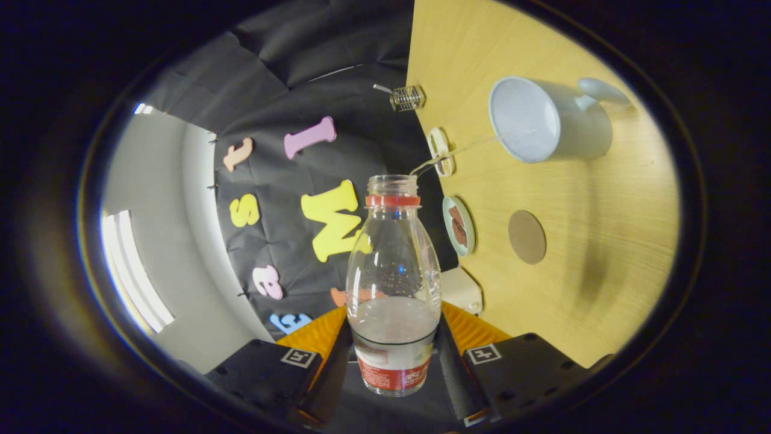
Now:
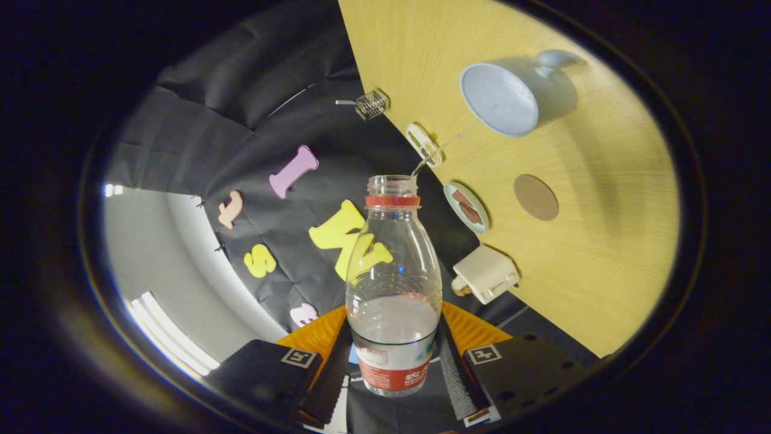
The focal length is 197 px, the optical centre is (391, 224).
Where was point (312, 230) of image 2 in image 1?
[305, 197]
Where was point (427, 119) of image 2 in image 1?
[452, 128]
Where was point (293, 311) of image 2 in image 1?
[256, 270]
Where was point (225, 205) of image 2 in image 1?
[235, 148]
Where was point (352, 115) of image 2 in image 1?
[384, 102]
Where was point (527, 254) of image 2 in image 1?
[496, 289]
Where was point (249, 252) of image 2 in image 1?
[238, 199]
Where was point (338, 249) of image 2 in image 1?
[322, 224]
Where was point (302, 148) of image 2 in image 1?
[326, 119]
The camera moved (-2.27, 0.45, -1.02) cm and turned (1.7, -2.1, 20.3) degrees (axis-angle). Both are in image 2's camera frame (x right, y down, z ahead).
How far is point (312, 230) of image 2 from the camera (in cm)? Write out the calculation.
Match in image 1: (305, 197)
Lens distortion: small
Without the rotation = (305, 197) rotated by (-1.7, 2.1, -20.3) degrees = (311, 233)
Parallax in y = 233 − 230 = 3 px, too small to triangulate
Depth by eye ≈ 86.7 cm
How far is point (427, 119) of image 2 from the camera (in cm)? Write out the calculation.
Match in image 1: (452, 128)
Lens distortion: too large to triangulate
Depth by eye ≈ 43.6 cm
